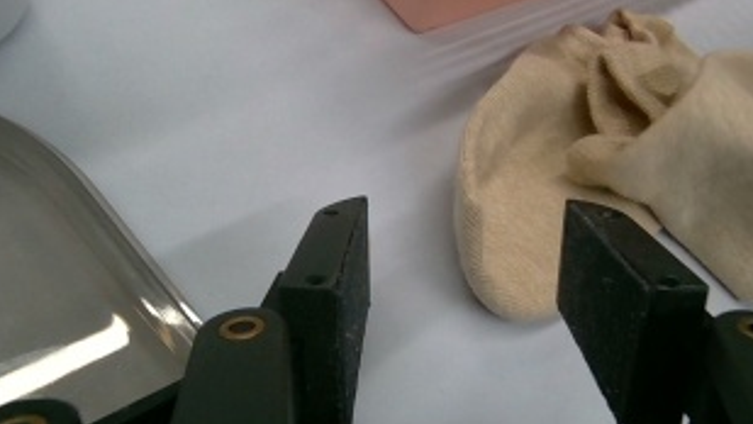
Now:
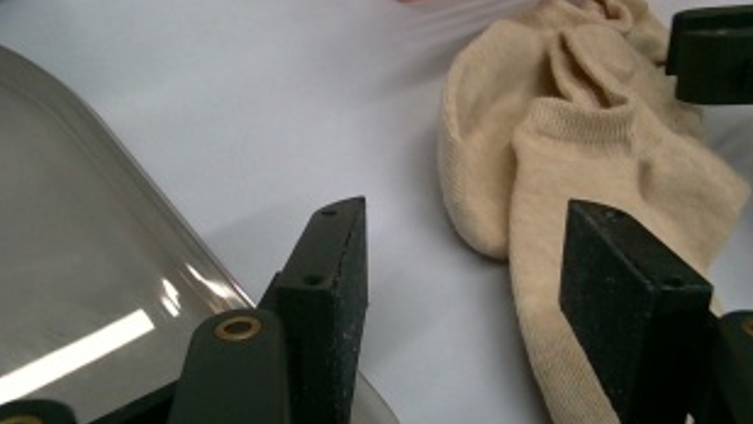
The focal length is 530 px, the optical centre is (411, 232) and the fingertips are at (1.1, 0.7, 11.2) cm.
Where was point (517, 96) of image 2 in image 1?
[538, 135]
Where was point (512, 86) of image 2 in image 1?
[533, 125]
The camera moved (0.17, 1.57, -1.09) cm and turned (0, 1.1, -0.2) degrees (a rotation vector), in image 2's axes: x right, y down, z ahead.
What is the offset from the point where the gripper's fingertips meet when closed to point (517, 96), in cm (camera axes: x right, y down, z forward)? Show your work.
Match in image 1: (538, 135)
Lens distortion: small
With the camera's turn undone = (538, 135) rotated by (0, -1.1, 0.2) degrees = (528, 136)
Shift in y = 136 - 96 = 40 px
Pixels from centre = 136 - 232 = -96 px
Depth = (focal length * move down - pixels from centre * move ahead) / shift = (530 * 1.57 - (-96) * (-1.09)) / 40 = (832.1 - 104.64) / 40 = 727.46 / 40 = 18.2 cm
Right of the camera = (x - centre x) * depth / focal length = (517 - 411) * 18.2 / 530 = 3.6 cm
Down from the camera = (y - centre y) * depth / focal length = (96 - 232) * 18.2 / 530 = -4.7 cm
Offset = (right, down, depth) - fingertips = (3.6, -4.7, 18.2) - (1.1, 0.7, 11.2) = (2.5, -5.4, 7.0) cm
Would closing now pinch that exact spot? no
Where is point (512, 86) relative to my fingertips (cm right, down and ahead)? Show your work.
Match in image 1: (533, 125)
Lens distortion: small
With the camera's turn undone = (533, 125) rotated by (0, -1.1, 0.2) degrees = (523, 126)
Shift in y = 126 - 86 = 40 px
Pixels from centre = 126 - 232 = -106 px
Depth = (focal length * move down - pixels from centre * move ahead) / shift = (530 * 1.57 - (-106) * (-1.09)) / 40 = (832.1 - 115.54) / 40 = 716.56 / 40 = 17.9 cm
Right of the camera = (x - centre x) * depth / focal length = (512 - 411) * 17.9 / 530 = 3.4 cm
Down from the camera = (y - centre y) * depth / focal length = (86 - 232) * 17.9 / 530 = -4.9 cm
Offset = (right, down, depth) - fingertips = (3.4, -4.9, 17.9) - (1.1, 0.7, 11.2) = (2.3, -5.6, 6.7) cm
Would closing now pinch that exact spot? no
